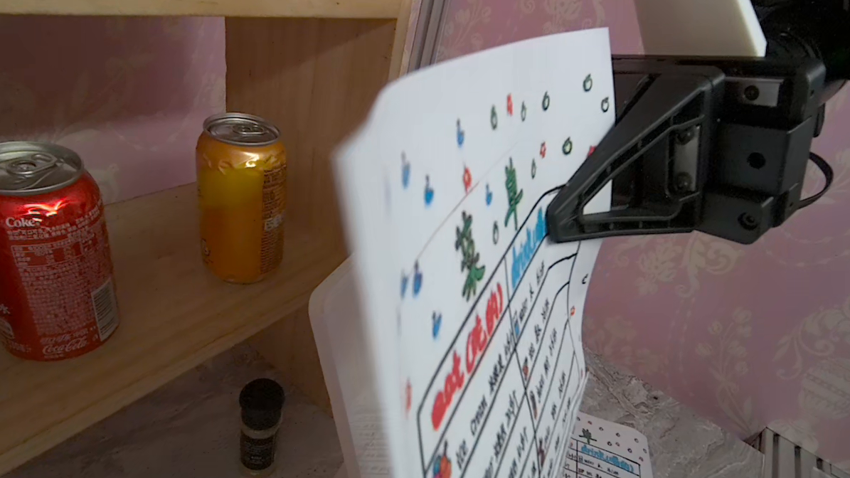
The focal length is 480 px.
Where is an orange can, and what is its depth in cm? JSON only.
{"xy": [240, 152], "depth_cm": 33.3}
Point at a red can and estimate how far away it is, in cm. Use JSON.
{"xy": [26, 193], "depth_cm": 24.2}
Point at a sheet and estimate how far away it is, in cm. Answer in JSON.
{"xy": [476, 134], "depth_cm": 12.7}
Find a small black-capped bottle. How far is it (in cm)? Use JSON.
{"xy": [263, 395], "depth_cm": 45.5}
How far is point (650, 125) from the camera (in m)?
0.194
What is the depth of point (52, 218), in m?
0.250
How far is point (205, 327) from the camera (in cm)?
35.3
